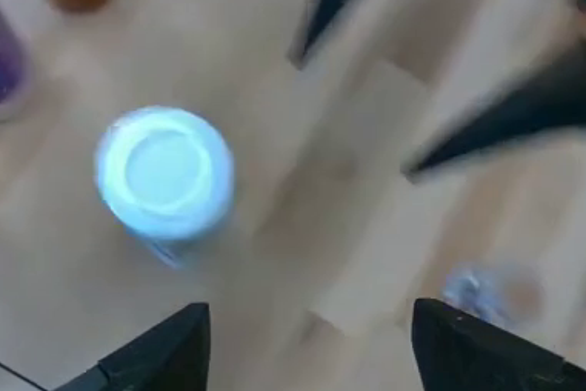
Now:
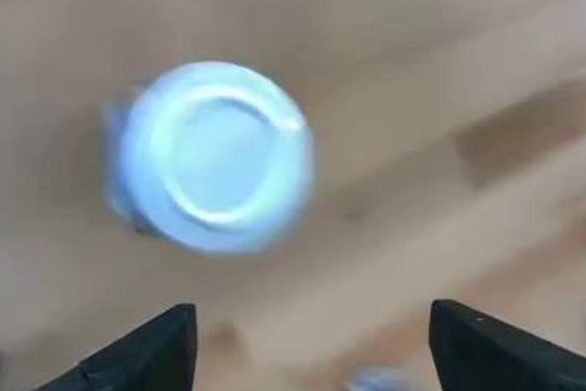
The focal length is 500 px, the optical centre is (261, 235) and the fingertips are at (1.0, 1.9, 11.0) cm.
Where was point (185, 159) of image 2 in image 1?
[139, 182]
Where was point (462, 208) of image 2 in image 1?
[430, 104]
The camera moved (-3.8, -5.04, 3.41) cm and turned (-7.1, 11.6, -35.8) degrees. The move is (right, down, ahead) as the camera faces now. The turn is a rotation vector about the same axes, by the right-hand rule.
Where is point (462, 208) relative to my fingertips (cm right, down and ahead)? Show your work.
Match in image 1: (430, 104)
Lens distortion: small
Corrected for the turn = (430, 104) rotated by (7.1, -11.6, 35.8) degrees = (393, 141)
Disparity in x = 393 - 462 = -69 px
Pixels from centre = 393 - 261 = 132 px
Depth = (focal length * move right - pixels from centre * move ahead) / disparity = (500 * (-3.8) - 132 * 3.41) / (-69) = (-1900 - 450.12) / (-69) = -2350.12 / (-69) = 34.1 cm
Right of the camera = (x - centre x) * depth / focal length = (462 - 261) * 34.1 / 500 = 13.7 cm
Down from the camera = (y - centre y) * depth / focal length = (208 - 235) * 34.1 / 500 = -1.8 cm
From the fingertips = (right, down, depth) - fingertips = (13.7, -1.8, 34.1) - (1.0, 1.9, 11.0) = (12.7, -3.7, 23.1) cm
Would closing now pinch that exact spot? no
